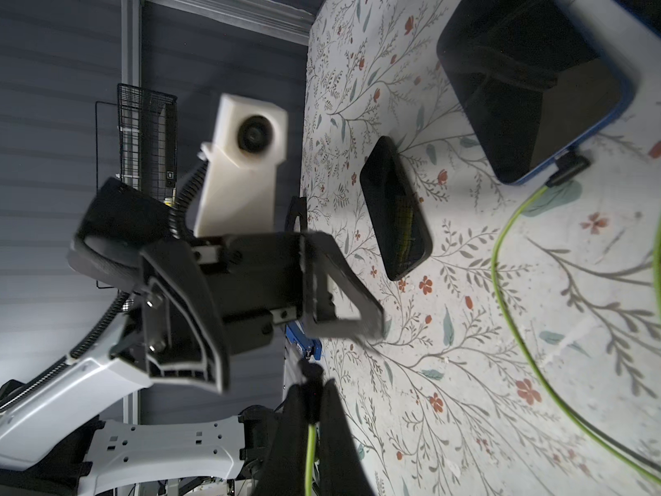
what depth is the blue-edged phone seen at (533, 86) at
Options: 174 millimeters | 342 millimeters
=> 174 millimeters
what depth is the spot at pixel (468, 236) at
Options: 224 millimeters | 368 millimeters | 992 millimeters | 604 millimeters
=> 224 millimeters
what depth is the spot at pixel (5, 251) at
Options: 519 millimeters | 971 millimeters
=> 519 millimeters
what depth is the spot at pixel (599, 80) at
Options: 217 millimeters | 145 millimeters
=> 145 millimeters
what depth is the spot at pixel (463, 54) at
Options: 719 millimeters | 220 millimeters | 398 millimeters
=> 220 millimeters
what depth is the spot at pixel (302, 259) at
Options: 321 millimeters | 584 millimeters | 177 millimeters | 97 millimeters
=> 177 millimeters
